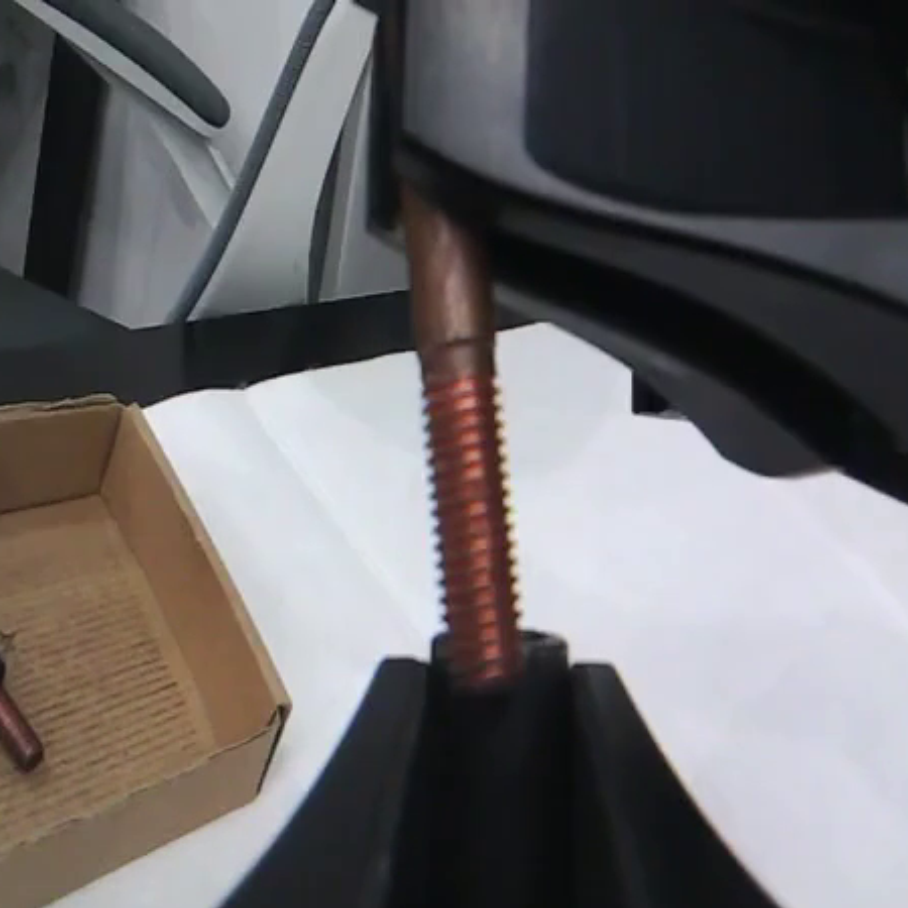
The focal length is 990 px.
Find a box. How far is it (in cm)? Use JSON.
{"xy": [146, 586], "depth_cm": 41.3}
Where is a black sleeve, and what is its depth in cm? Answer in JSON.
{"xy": [499, 808], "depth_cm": 9.9}
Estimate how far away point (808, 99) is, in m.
0.115
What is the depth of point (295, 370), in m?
0.581
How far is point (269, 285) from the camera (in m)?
0.625
